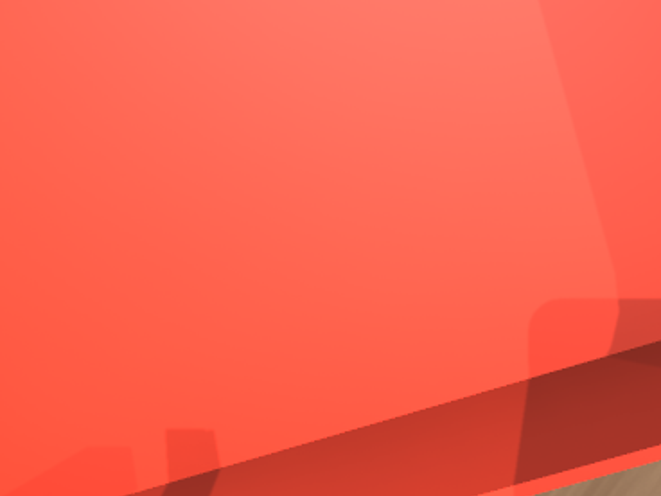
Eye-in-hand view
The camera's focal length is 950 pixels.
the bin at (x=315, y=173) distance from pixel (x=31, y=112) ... 0.08 m
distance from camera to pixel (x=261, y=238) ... 0.27 m
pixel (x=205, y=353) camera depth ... 0.28 m
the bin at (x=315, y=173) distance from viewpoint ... 0.26 m
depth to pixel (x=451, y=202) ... 0.26 m
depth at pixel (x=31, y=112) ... 0.26 m
